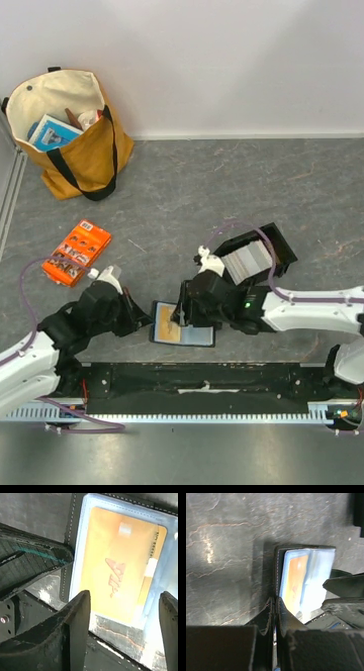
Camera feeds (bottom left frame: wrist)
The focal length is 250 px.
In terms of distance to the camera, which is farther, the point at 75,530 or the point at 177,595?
the point at 75,530

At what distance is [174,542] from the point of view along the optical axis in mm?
156

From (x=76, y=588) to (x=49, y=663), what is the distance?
0.433 feet

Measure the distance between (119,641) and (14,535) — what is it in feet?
0.426

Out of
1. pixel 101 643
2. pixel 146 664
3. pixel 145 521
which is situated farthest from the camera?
pixel 101 643

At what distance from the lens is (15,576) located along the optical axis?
189mm

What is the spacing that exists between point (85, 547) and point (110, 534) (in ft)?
0.078

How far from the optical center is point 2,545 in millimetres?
178

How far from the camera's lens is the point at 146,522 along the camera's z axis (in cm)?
15.9

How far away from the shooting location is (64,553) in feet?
0.624

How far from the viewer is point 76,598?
137mm

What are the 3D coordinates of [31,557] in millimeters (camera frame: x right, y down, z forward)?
(-41, -18, 185)

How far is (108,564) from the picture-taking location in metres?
0.185

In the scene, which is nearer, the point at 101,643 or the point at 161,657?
the point at 161,657

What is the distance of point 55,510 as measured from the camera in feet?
0.747

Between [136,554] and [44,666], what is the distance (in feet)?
0.385

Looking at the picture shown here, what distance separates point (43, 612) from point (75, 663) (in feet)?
0.610

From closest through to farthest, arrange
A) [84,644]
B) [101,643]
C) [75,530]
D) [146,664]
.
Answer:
[84,644], [75,530], [146,664], [101,643]

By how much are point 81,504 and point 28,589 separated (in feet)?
0.489

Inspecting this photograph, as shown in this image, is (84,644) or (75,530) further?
(75,530)

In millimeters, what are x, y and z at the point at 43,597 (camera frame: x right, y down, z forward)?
(-49, 17, 285)

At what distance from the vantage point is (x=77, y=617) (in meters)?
0.117

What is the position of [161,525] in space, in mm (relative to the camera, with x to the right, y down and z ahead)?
(48, -37, 156)
